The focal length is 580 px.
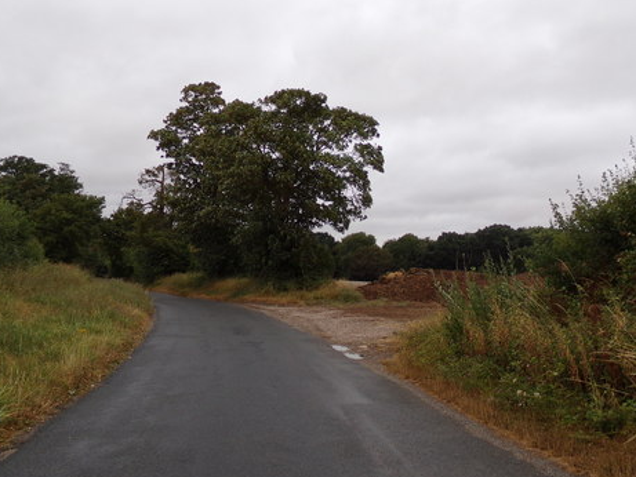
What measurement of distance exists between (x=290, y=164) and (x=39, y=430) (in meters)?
24.3

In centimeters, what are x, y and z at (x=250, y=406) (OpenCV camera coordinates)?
(-83, 207, 736)

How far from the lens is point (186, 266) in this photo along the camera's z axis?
5535 cm

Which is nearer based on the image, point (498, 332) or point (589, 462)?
point (589, 462)

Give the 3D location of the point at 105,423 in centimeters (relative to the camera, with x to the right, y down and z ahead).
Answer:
(-233, 204, 667)

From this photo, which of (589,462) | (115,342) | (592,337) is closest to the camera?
(589,462)

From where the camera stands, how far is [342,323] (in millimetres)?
20061

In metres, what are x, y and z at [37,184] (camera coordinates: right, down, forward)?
(-28.49, -5.60, 61.47)

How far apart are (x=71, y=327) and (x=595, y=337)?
33.5ft

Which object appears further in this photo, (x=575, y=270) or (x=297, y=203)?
(x=297, y=203)

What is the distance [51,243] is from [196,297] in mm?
12359

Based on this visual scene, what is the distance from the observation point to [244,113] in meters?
32.5

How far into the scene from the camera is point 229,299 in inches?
1405

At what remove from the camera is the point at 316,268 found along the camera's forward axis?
32785 mm

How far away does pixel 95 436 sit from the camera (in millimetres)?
6179

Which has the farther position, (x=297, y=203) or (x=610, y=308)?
(x=297, y=203)

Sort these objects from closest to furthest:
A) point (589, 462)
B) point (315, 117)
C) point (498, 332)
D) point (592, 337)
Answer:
1. point (589, 462)
2. point (592, 337)
3. point (498, 332)
4. point (315, 117)

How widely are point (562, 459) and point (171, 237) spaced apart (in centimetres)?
5004

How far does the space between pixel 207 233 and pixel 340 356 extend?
26715 millimetres

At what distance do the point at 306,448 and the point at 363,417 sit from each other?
4.96 ft

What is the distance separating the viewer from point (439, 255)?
65348 mm

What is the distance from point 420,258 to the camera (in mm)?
70890

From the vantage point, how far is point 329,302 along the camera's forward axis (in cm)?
2897
